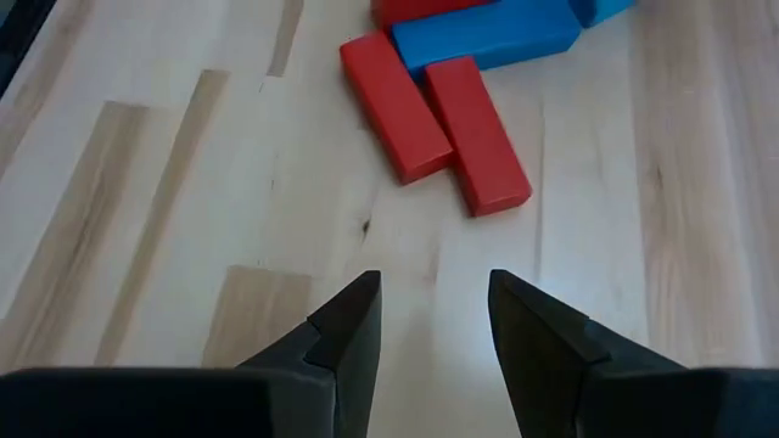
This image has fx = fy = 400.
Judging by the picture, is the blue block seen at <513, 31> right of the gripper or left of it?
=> Right
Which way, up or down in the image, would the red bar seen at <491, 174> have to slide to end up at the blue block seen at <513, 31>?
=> Up
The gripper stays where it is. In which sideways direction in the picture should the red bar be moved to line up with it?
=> Left
